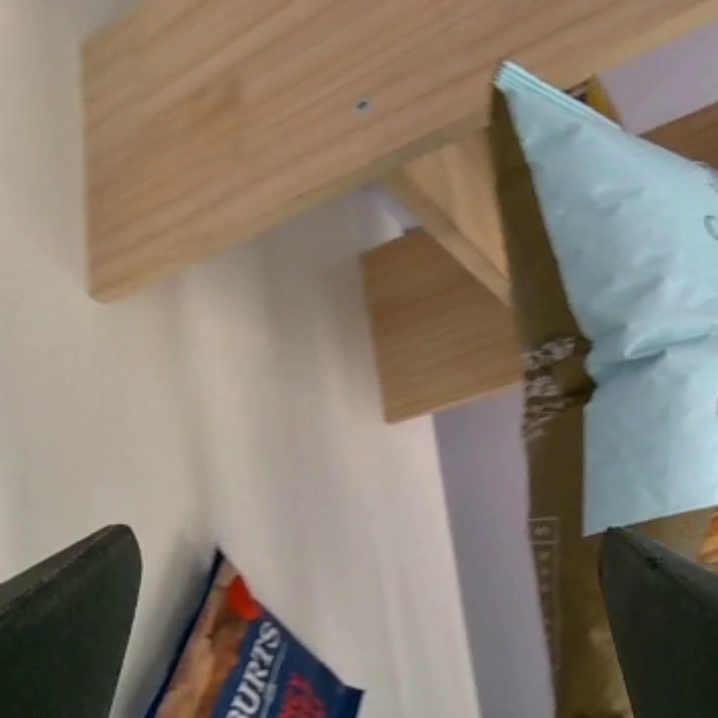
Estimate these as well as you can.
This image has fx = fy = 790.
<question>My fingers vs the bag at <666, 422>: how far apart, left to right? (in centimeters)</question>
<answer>Right 10.4 centimeters</answer>
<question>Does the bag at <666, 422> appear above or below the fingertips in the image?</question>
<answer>Above</answer>
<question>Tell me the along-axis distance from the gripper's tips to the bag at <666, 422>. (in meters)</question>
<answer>Roughly 0.113 meters</answer>
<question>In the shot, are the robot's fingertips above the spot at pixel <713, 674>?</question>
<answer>Yes</answer>
